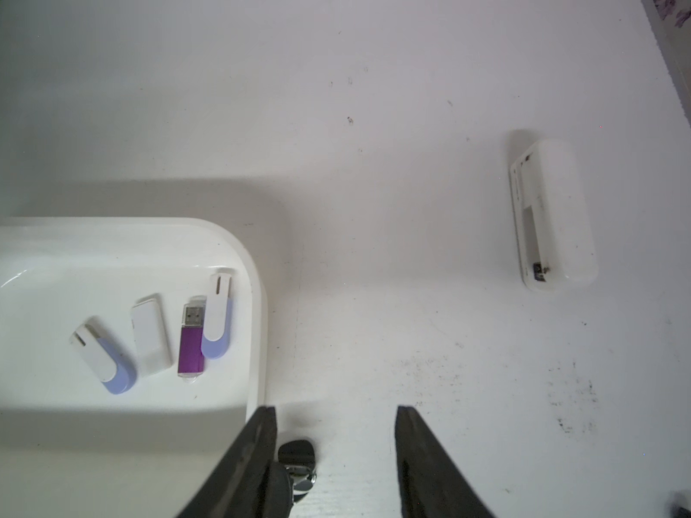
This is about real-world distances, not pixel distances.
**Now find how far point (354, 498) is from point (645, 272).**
~27.8 cm

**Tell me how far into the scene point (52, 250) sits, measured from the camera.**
~21.3 cm

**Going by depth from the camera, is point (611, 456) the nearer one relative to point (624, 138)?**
Yes

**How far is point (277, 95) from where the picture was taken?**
~26.2 cm

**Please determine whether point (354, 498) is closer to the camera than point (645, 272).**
Yes

